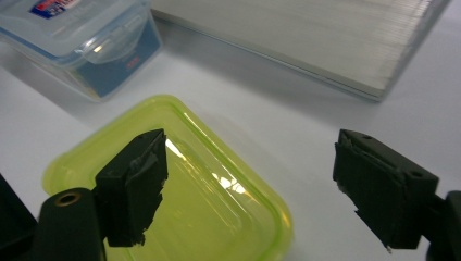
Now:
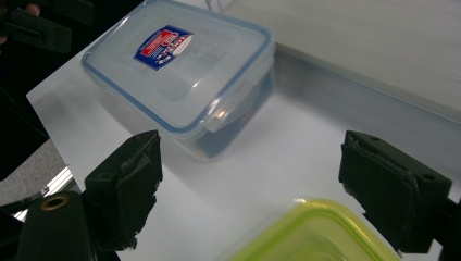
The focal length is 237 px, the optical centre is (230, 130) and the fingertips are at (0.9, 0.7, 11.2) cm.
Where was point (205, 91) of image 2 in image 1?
[85, 32]
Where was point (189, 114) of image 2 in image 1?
[69, 47]
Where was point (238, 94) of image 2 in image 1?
[113, 34]
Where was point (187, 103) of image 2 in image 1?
[69, 41]
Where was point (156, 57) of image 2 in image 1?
[49, 10]
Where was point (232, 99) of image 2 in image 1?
[107, 38]
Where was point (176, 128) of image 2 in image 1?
[56, 57]
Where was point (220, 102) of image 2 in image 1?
[96, 39]
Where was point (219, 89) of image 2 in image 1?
[97, 30]
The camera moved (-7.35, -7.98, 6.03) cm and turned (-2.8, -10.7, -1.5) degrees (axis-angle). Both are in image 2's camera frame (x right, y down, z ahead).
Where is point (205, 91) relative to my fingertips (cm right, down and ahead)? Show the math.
In image 1: (85, 32)
Lens distortion: small
With the camera's turn undone = (85, 32) rotated by (2.8, 10.7, 1.5) degrees = (140, 25)
Shift in y = 25 − 91 = -66 px
Pixels from centre = 25 − 130 = -105 px
Depth = (focal length × move down − pixels from centre × move ahead) ÷ shift = (237 × (-7.98) − (-105) × 6.03) ÷ (-66) = (-1891.26 − (-633.15)) ÷ (-66) = -1258.11 ÷ (-66) = 19.1 cm
Right of the camera = (x − centre x) × depth ÷ focal length = (205 − 230) × 19.1 ÷ 237 = -2.0 cm
Down from the camera = (y − centre y) × depth ÷ focal length = (91 − 130) × 19.1 ÷ 237 = -3.1 cm
Offset = (right, down, depth) − fingertips = (-2.0, -3.1, 19.1) − (0.9, 0.7, 11.2) = (-2.9, -3.8, 7.9) cm
Would the fingertips close on that exact spot? no
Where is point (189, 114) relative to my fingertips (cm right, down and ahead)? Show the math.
In image 1: (69, 47)
Lens distortion: small
With the camera's turn undone = (69, 47) rotated by (2.8, 10.7, 1.5) degrees = (127, 39)
Shift in y = 39 − 114 = -75 px
Pixels from centre = 39 − 130 = -91 px
Depth = (focal length × move down − pixels from centre × move ahead) ÷ shift = (237 × (-7.98) − (-91) × 6.03) ÷ (-75) = (-1891.26 − (-548.73)) ÷ (-75) = -1342.53 ÷ (-75) = 17.9 cm
Right of the camera = (x − centre x) × depth ÷ focal length = (189 − 230) × 17.9 ÷ 237 = -3.1 cm
Down from the camera = (y − centre y) × depth ÷ focal length = (114 − 130) × 17.9 ÷ 237 = -1.2 cm
Offset = (right, down, depth) − fingertips = (-3.1, -1.2, 17.9) − (0.9, 0.7, 11.2) = (-4.0, -1.9, 6.7) cm
Would the fingertips close on that exact spot? no
